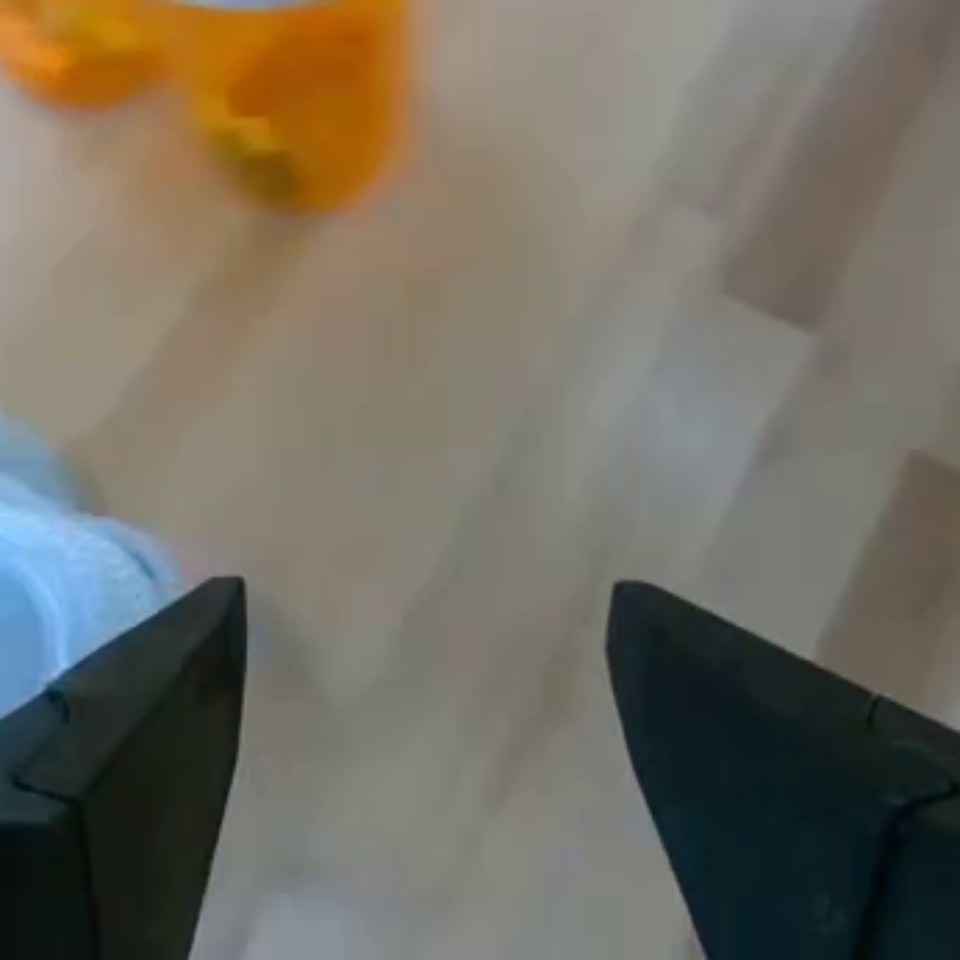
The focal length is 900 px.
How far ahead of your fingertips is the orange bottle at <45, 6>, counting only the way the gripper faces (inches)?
Approximately 2.9 inches.
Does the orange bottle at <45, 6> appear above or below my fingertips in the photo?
The orange bottle at <45, 6> appears above the fingertips in the photo.
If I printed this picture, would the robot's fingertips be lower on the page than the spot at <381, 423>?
Yes.
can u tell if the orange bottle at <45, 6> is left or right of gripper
Should be left.
